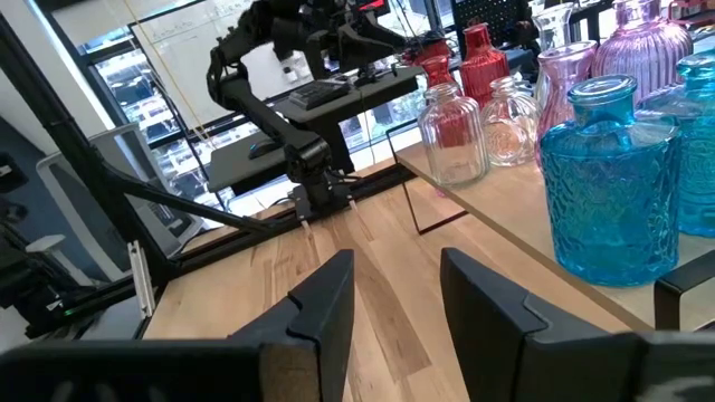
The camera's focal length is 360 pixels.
Prompt: For a student exercise: find the displacement, in the gripper frame, from the fingertips to the carried red vase at (485,67). (Unit: centimeters) No need to be exact.
Response: 14 right, 5 up, 38 forward

Prompt: Could you work out how far sideways the hand needs to shift to line up with the purple vase at (649,42), in centimeters? No need to be exact.
Response: 19 right

Prompt: Please estimate how far the purple vase at (649,42) lies ahead of the gripper tips along its pointing axis. (Unit: centimeters) No need to be exact. Number only.
Response: 18

